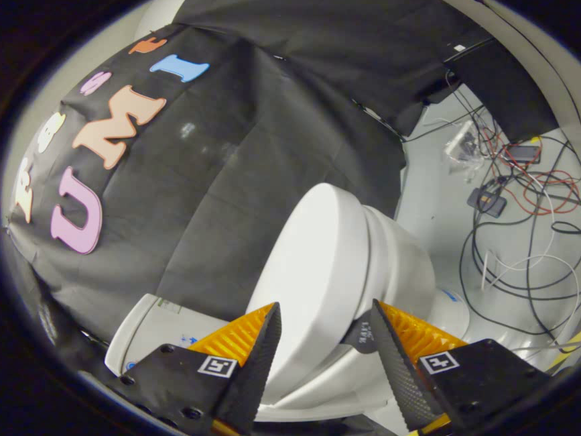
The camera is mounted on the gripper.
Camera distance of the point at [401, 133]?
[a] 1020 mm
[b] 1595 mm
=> [a] 1020 mm
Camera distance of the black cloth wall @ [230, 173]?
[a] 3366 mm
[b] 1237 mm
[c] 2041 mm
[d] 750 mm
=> [d] 750 mm
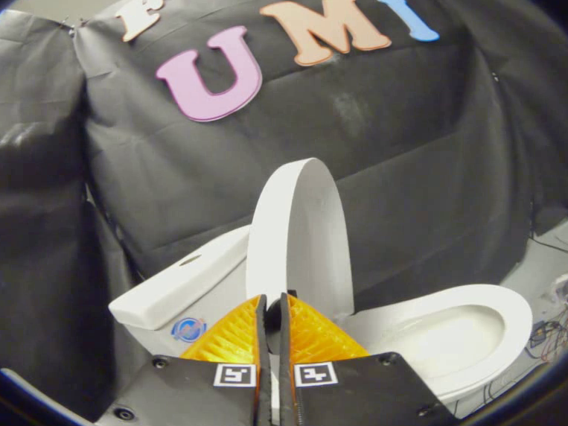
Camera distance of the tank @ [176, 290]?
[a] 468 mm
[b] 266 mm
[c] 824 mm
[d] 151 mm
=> [b] 266 mm
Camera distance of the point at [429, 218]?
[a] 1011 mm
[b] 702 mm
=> [b] 702 mm
